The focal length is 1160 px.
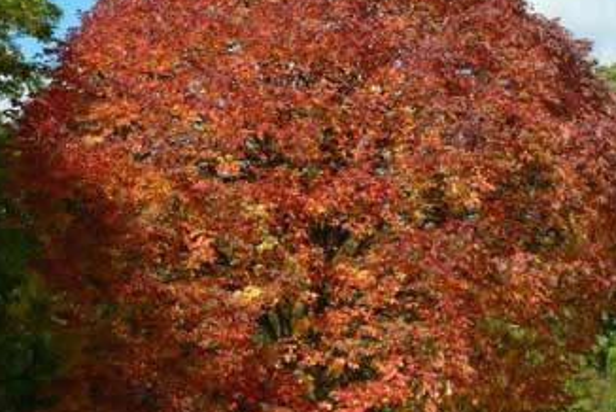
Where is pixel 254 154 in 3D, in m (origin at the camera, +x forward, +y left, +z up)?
(18.17, 0.84, 0.81)

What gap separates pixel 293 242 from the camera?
17.1m

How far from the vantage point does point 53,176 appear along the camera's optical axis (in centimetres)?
1697

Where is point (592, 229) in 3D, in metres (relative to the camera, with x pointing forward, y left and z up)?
(19.09, -4.70, -0.39)

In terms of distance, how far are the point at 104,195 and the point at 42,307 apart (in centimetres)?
189

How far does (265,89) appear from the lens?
17.3 metres

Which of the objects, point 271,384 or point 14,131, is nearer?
point 271,384

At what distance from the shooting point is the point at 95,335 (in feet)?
54.5

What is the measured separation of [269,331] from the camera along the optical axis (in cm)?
1868

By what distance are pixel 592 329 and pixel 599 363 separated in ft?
97.2

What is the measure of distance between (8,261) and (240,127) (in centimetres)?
387

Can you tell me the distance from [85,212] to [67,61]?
3.19 metres

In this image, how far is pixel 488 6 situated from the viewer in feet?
62.8

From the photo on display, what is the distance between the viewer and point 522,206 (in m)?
18.3

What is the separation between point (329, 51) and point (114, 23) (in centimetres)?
373

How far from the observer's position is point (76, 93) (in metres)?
18.4

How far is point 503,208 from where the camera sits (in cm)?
1808

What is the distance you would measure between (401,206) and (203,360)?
3609 millimetres

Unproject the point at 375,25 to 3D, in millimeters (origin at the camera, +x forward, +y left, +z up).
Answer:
(17849, -1036, 2785)
